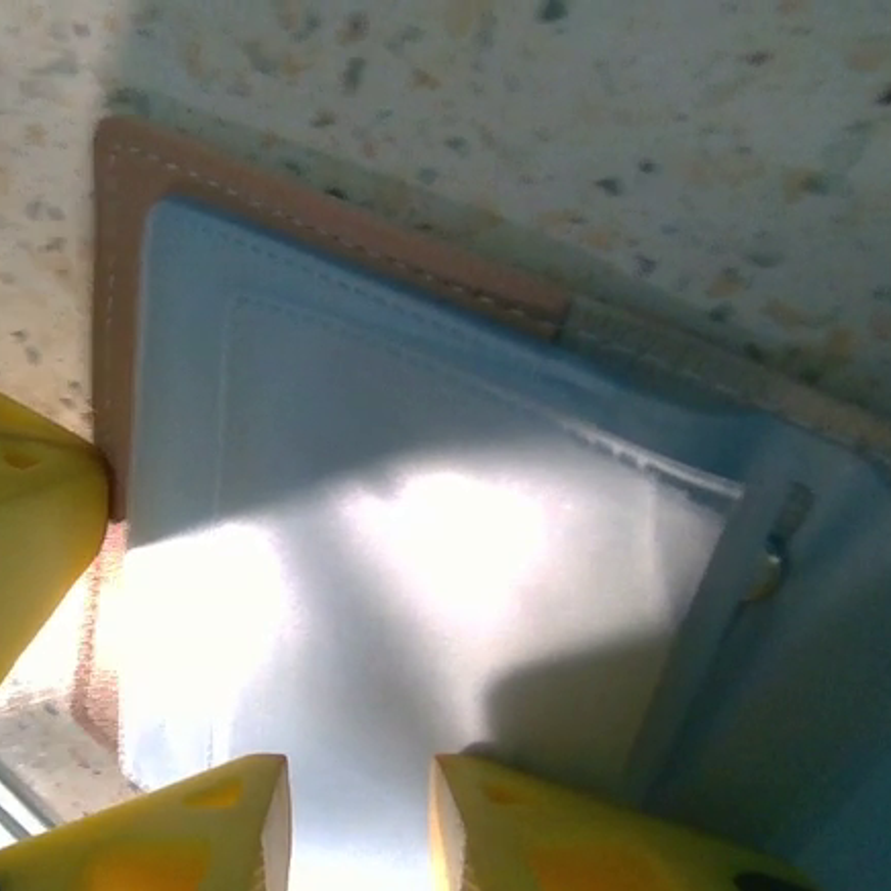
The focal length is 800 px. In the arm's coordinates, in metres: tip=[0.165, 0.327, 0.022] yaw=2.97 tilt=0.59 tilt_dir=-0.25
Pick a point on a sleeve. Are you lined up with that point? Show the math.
Sleeve: pixel (407, 532)
Spot straight below the gripper: (387, 764)
Error right in the image: about 0.002 m
Error up in the image: about 0.033 m
Image right, in the arm's axes = (cos(yaw), sin(yaw)) = (cos(2.97), sin(2.97)) = (-0.985, 0.171)
Image up, in the arm's axes = (-sin(yaw), cos(yaw)) = (-0.171, -0.985)
Move = error right * image right + error up * image up = 0.002 * (-0.985, 0.171) + 0.033 * (-0.171, -0.985) = (-0.008, -0.032) m
Goal = tip + move = (0.165, 0.327) + (-0.008, -0.032) = (0.157, 0.295) m
Distance to move = sqrt((-0.008)^2 + (-0.032)^2) = 0.033 m
Lined up (within 0.02 m)? 0.033 >= 0.02, so no
